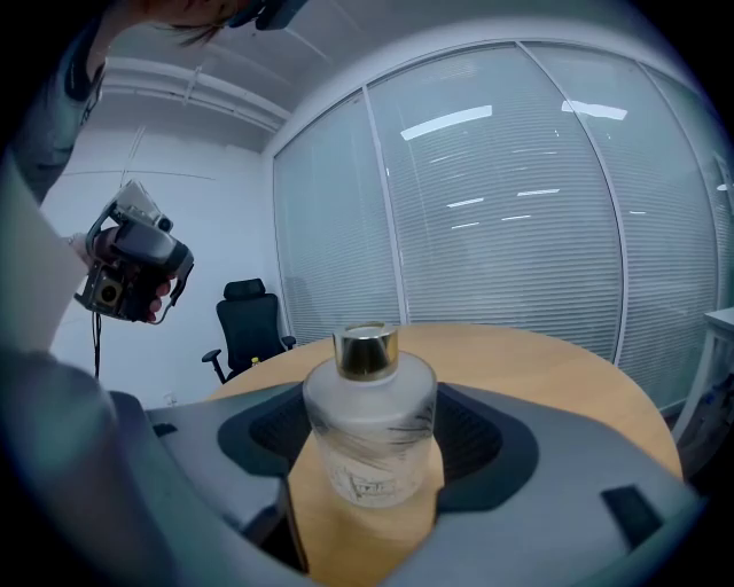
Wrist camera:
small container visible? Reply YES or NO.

YES

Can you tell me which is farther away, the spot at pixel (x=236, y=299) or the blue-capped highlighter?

I don't see the blue-capped highlighter anywhere in the frame.

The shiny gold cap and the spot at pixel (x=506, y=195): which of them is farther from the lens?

The spot at pixel (x=506, y=195)

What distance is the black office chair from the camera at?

124.1 cm

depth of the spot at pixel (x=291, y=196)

121.9 cm

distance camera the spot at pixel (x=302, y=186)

114.5 cm

